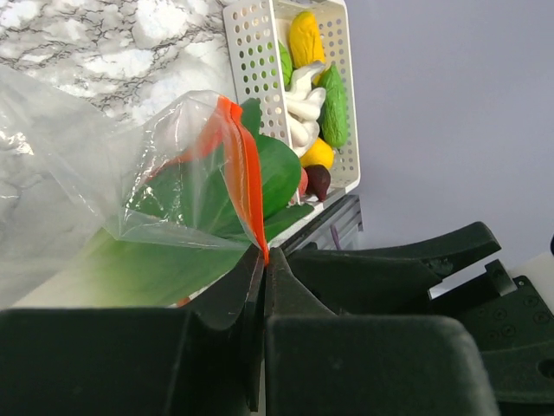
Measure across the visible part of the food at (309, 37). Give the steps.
Real size ≈ 4.8 cm
Edges: (289, 42), (320, 35)
Size in the image = √((320 - 289)² + (42 - 35)²) = 32 px
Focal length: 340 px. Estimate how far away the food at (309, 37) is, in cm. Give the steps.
Distance from the camera = focal length · real size / size in the image = 340 · 4.8 / 32 = 51.0 cm
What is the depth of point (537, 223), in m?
0.607
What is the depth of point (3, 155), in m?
0.258
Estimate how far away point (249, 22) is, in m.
0.404
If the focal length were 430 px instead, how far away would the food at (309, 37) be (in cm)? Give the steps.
Distance from the camera = focal length · real size / size in the image = 430 · 4.8 / 32 = 64.5 cm
